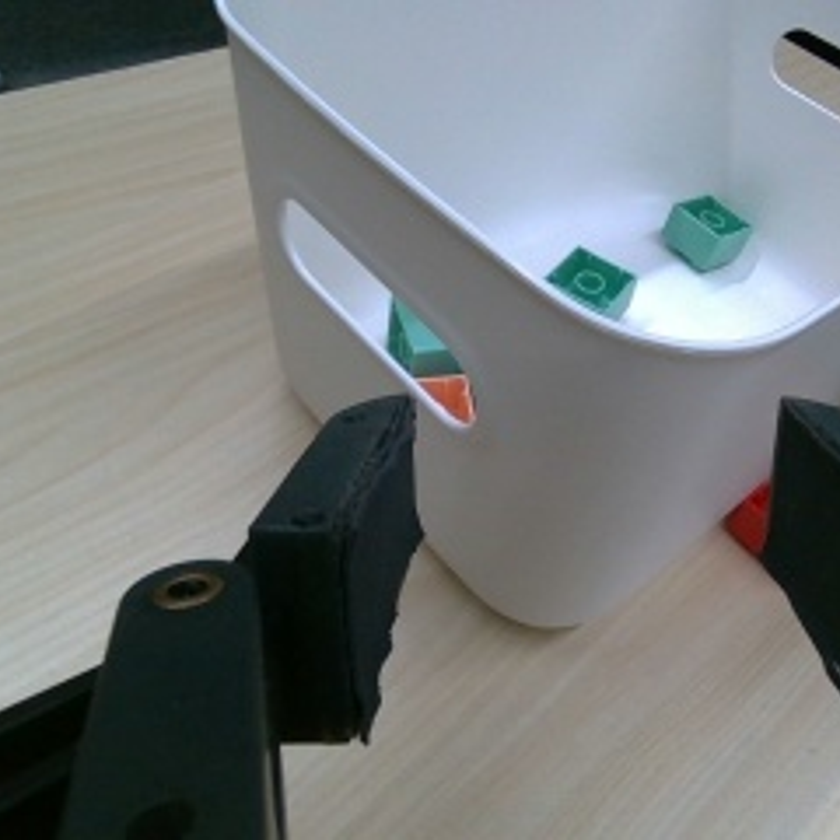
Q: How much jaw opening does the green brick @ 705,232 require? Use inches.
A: Roughly 1.5 in
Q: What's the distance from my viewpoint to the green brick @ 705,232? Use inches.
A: Roughly 14.4 in
